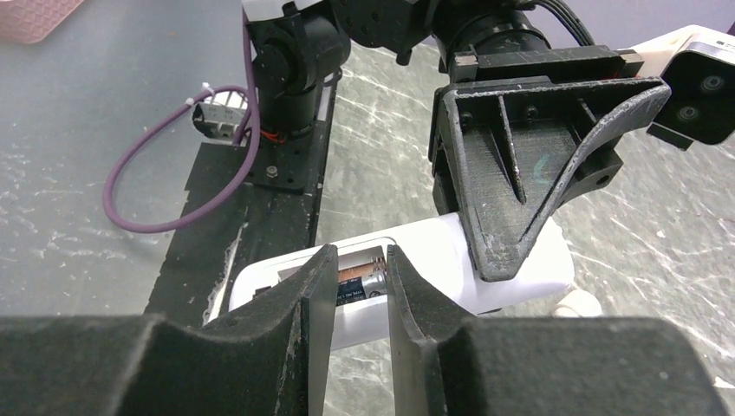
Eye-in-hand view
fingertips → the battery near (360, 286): 1.4 cm
